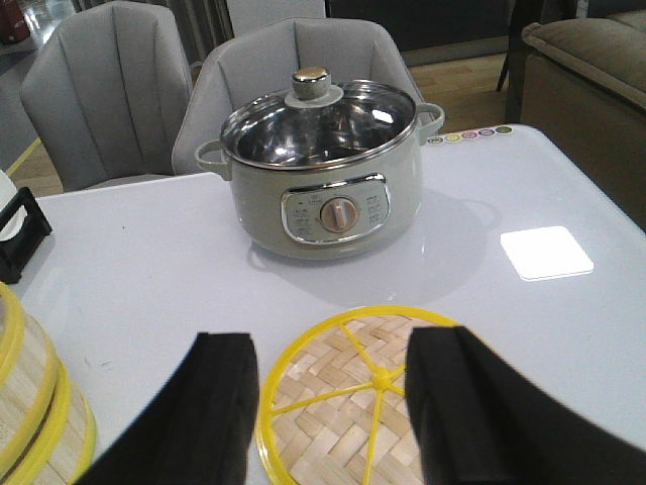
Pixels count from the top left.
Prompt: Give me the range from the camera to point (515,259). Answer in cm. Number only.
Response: 57.2

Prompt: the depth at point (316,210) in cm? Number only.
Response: 53.2

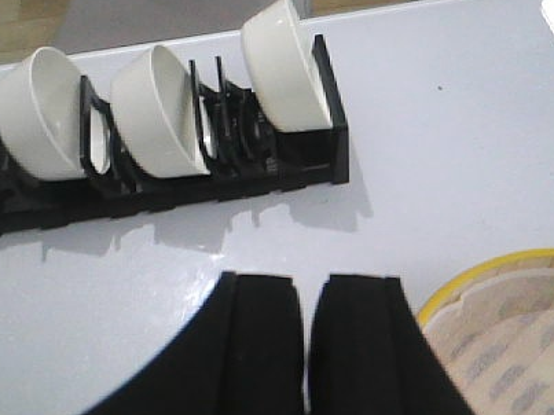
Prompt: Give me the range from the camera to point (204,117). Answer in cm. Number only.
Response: 61.7

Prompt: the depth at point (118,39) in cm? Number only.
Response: 119.6

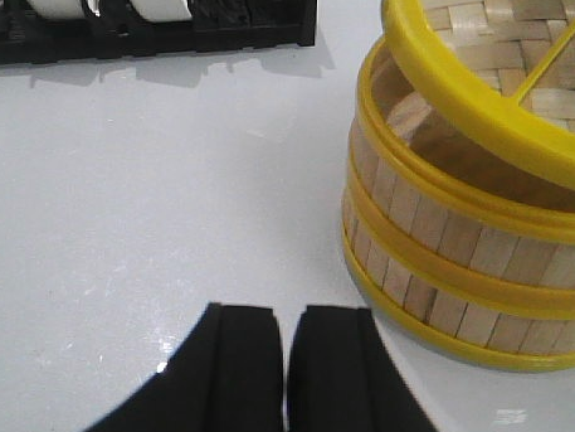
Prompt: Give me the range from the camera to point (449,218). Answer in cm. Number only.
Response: 31.4

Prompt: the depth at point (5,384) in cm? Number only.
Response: 36.4

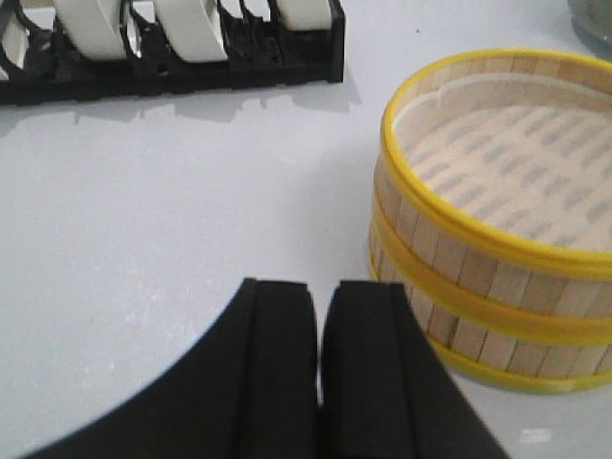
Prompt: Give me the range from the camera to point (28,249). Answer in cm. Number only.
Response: 48.1

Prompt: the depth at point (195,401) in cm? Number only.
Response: 7.9

